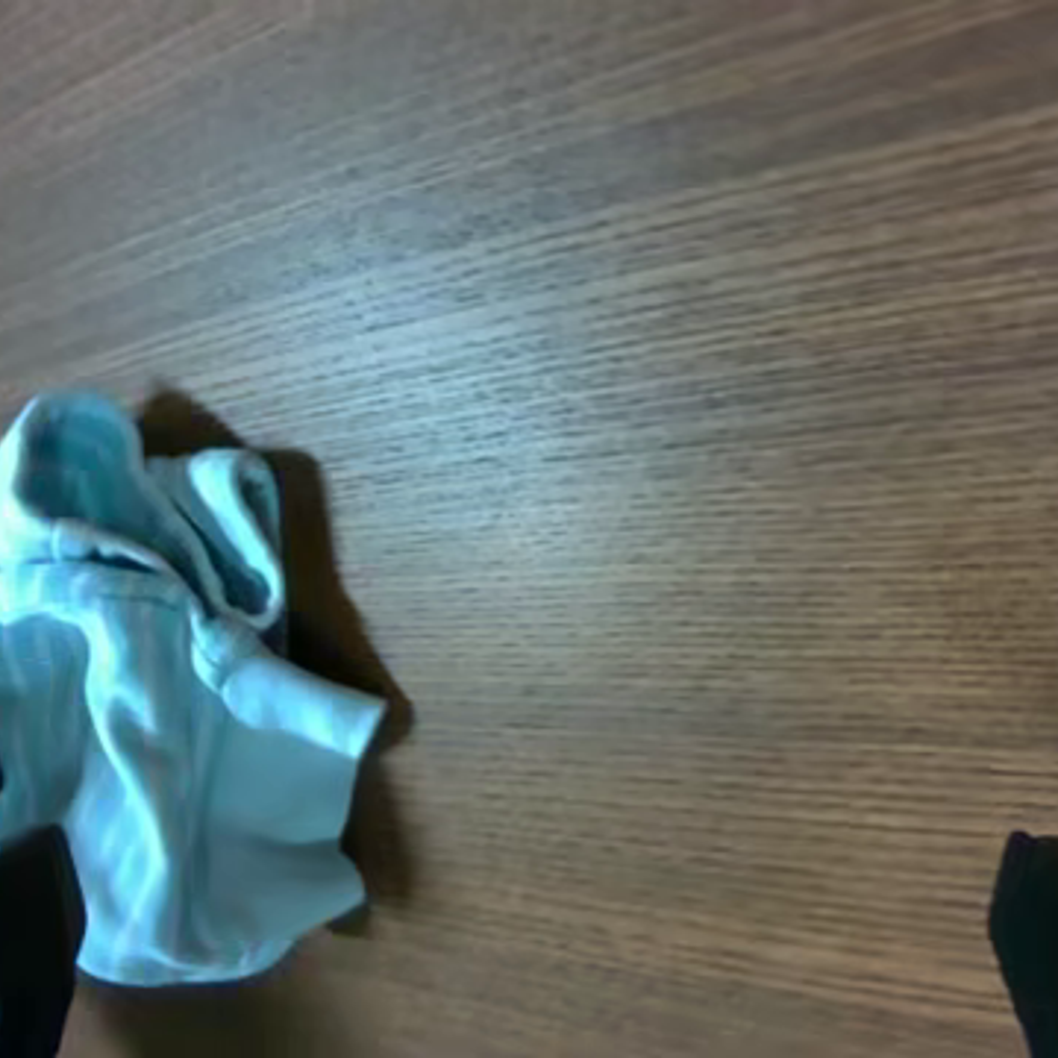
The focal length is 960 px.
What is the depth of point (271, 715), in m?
0.22
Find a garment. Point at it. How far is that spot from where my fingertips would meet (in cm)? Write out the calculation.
Where the fingertips would meet: pixel (556, 876), depth ≈ 9.5 cm
Garment: pixel (101, 586), depth ≈ 21.4 cm
Ahead = object depth − fingertip depth = 21.4 − 9.5 = 11.9 cm
Right of the fingertips ≈ -10.3 cm
Down from the fingertips ≈ -2.1 cm
Straight-line distance = √(ahead² + right² + down²) = √(11.9² + (-10.3)² + (-2.1)²) = 15.9 cm
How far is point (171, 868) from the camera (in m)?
0.21
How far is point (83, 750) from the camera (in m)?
0.23
